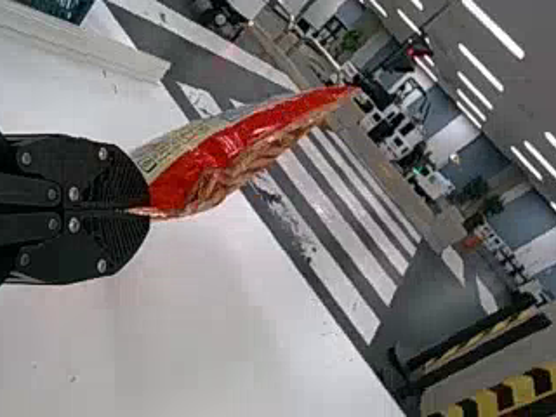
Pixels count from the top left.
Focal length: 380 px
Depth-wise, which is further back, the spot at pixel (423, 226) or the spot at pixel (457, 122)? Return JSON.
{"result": "spot at pixel (457, 122)"}
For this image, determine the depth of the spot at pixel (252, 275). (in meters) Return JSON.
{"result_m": 0.49}
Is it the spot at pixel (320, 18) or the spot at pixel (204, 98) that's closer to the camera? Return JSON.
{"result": "spot at pixel (204, 98)"}
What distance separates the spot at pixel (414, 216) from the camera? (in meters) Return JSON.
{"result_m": 6.46}
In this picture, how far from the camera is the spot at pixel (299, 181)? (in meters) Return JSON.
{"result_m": 3.37}
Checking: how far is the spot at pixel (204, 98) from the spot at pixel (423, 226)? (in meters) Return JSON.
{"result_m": 4.66}
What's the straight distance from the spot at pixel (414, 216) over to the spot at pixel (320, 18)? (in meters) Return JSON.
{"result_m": 10.79}
